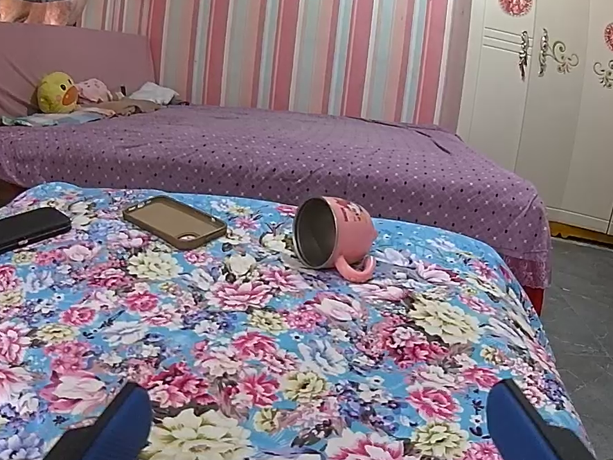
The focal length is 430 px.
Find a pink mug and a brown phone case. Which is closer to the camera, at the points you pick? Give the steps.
Pink mug: pixel (332, 232), depth ~ 45.5 cm
Brown phone case: pixel (182, 226), depth ~ 51.4 cm
Depths: 45.5 < 51.4
Closer to the camera: pink mug
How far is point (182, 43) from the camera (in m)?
2.794
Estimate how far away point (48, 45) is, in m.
1.716
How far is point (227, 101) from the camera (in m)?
2.944
